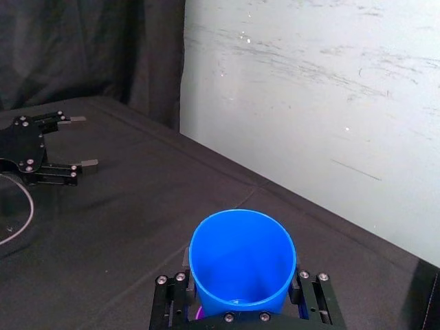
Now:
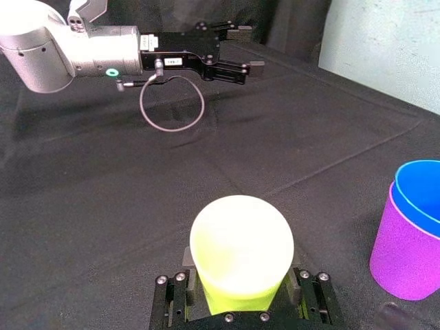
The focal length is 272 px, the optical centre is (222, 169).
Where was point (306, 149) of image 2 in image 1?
[154, 237]
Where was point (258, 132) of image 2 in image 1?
[106, 221]
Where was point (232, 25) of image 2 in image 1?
[62, 116]
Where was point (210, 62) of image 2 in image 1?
[29, 169]
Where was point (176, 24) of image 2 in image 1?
[15, 82]
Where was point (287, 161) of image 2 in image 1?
[133, 256]
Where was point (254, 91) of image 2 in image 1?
[106, 165]
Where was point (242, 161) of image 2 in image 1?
[84, 264]
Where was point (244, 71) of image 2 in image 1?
[74, 174]
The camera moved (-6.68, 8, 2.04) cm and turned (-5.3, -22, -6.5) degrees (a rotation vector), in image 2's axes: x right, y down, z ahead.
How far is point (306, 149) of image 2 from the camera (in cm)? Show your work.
In image 1: (154, 237)
Lens distortion: small
Without the rotation = (154, 237) rotated by (5.3, 22, 6.5) degrees = (255, 207)
Disparity in y = 207 - 149 = 58 px
Pixels from centre = 207 - 169 = 38 px
Depth = (focal length * move down - pixels from centre * move ahead) / disparity = (272 * 8 - 38 * 2.04) / 58 = (2176 - 77.52) / 58 = 2098.48 / 58 = 36.2 cm
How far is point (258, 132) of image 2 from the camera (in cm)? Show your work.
In image 1: (106, 221)
Lens distortion: small
Without the rotation = (106, 221) rotated by (5.3, 22, 6.5) degrees = (214, 185)
Disparity in y = 185 - 132 = 53 px
Pixels from centre = 185 - 169 = 16 px
Depth = (focal length * move down - pixels from centre * move ahead) / disparity = (272 * 8 - 16 * 2.04) / 53 = (2176 - 32.64) / 53 = 2143.36 / 53 = 40.4 cm
